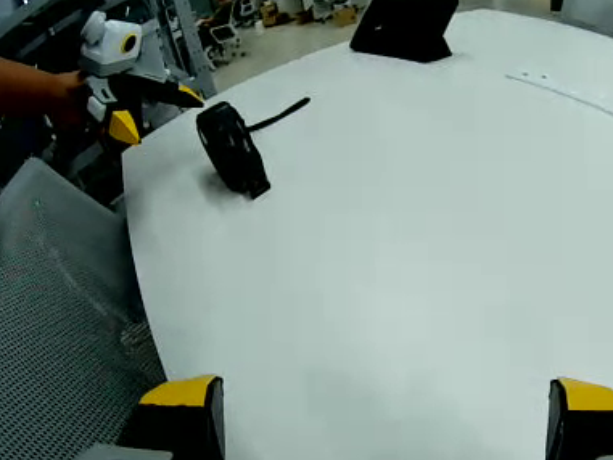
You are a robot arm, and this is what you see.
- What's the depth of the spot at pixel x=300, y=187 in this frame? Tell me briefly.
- Roughly 33.3 cm.
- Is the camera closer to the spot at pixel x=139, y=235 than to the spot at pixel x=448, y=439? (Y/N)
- N.
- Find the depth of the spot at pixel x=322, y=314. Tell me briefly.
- 22.8 cm or so.
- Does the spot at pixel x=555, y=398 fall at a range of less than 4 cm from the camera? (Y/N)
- N.
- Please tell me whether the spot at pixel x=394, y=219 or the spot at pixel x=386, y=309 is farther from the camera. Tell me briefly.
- Looks like the spot at pixel x=394, y=219.
